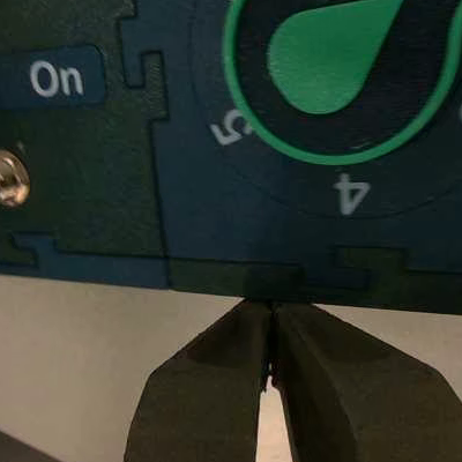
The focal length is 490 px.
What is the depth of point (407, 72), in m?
0.10
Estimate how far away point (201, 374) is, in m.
0.08
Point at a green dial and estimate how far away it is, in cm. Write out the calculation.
Location: (330, 50)
Endpoints: (285, 20), (374, 63)
Size in the image = √((374 − 285)² + (63 − 20)²) = 99 px
Physical size ≈ 2.1 cm
Depth = focal length × physical size ÷ size in the image = 490 × 2.1 ÷ 99 = 10.4 cm
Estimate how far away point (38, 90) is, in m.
0.13
